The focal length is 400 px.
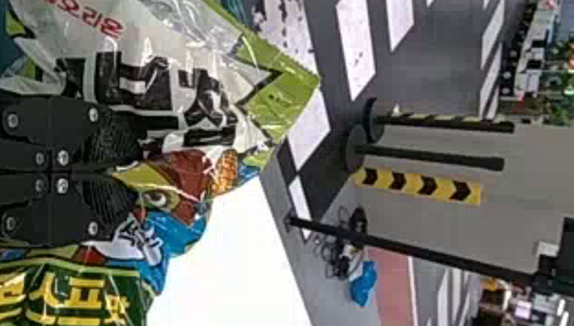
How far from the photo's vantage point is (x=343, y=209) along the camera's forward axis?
277.0 centimetres

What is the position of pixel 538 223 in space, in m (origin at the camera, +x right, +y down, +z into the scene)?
(1.425, 0.347, 2.323)

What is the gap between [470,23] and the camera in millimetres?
5327

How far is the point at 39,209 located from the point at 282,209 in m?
1.986

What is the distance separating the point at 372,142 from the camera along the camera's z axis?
113.97 inches

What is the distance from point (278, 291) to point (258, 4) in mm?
1372

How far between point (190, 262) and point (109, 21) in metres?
0.361

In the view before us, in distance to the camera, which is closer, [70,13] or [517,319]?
[70,13]

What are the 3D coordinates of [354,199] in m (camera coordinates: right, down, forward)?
(0.476, 0.265, 2.888)

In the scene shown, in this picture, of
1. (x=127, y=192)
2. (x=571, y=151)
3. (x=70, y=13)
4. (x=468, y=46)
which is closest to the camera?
(x=70, y=13)

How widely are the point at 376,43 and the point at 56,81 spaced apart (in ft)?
9.386

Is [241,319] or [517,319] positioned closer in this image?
[241,319]

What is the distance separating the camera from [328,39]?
89.19 inches

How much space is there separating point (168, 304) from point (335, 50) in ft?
6.925

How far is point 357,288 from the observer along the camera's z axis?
10.344 ft

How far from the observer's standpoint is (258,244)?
0.623m

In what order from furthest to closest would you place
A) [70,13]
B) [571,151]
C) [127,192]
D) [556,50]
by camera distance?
[556,50] → [571,151] → [127,192] → [70,13]

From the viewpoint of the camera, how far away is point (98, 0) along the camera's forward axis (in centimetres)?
20.3

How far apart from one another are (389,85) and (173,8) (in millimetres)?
3122

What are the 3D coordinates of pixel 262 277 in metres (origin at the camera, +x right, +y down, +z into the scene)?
(-0.041, 0.185, 0.642)

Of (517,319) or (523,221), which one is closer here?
(523,221)

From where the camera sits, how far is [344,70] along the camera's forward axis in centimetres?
250.3

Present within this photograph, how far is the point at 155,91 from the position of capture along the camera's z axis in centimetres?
21.9
